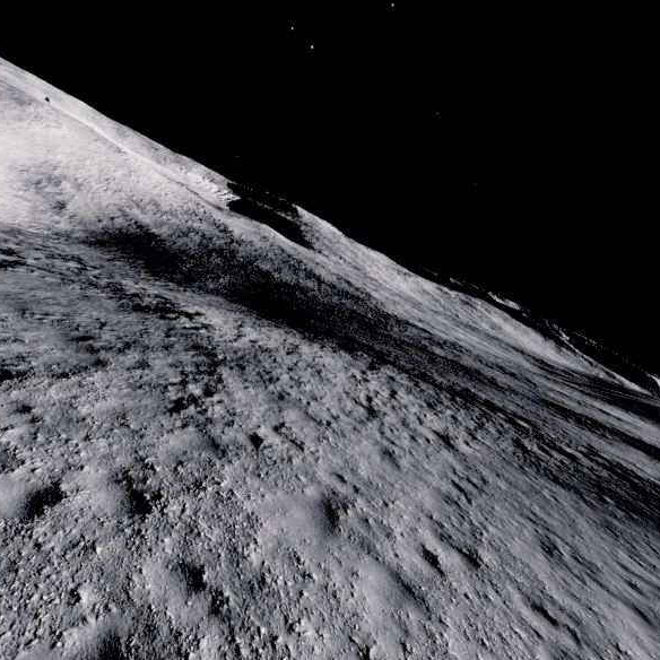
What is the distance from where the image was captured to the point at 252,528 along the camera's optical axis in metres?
5.17

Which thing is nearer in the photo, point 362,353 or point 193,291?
point 362,353

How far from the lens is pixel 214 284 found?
178 ft

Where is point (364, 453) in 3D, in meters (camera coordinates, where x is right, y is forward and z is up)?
(0.93, 9.62, -3.34)

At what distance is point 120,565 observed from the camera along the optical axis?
382cm

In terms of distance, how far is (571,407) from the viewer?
39.4 metres

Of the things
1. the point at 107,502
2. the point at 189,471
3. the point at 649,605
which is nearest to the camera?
the point at 107,502

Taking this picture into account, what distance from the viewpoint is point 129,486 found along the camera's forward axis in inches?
198

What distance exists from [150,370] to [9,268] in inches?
455

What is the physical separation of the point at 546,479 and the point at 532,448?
4.62 metres

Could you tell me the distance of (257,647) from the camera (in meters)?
3.54

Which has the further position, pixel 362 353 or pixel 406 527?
pixel 362 353

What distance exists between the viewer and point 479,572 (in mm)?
6376

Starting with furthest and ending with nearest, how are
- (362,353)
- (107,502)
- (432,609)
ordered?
(362,353) → (432,609) → (107,502)

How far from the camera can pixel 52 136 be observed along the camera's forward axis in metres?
80.4

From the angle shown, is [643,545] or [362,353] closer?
[643,545]

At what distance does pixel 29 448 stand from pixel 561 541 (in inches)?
448

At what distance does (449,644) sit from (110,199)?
304 feet

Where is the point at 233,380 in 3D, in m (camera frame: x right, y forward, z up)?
(-3.06, 11.47, -1.63)

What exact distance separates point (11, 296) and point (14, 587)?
11426mm

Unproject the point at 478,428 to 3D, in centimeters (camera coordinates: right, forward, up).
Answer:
(749, 1807, -503)

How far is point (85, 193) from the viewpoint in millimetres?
72972

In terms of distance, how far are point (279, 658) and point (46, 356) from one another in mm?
7819
